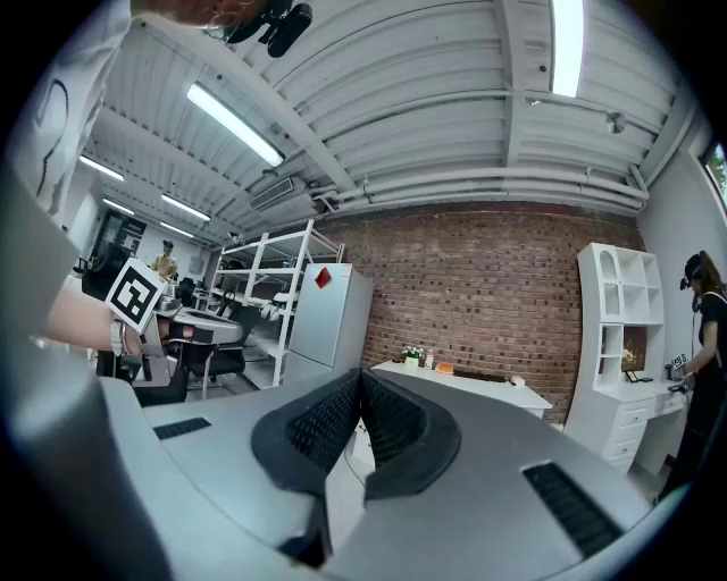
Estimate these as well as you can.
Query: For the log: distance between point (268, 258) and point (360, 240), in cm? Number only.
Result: 179.1
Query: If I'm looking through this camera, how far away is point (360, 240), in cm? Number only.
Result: 216.7
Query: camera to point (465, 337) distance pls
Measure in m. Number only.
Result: 1.366
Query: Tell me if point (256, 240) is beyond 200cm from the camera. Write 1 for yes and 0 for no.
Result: 1
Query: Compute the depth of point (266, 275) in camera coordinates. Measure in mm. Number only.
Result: 2045
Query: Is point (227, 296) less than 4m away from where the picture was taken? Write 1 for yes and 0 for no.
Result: 1
